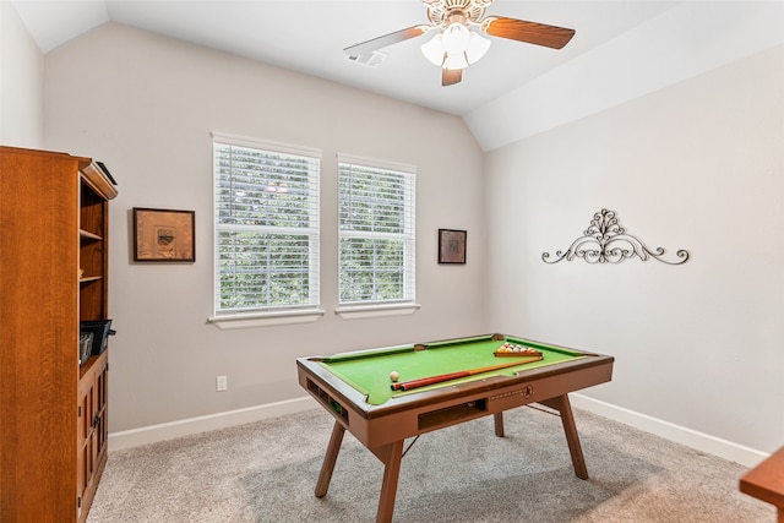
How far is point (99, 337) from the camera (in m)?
2.123
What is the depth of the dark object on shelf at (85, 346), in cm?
196.1
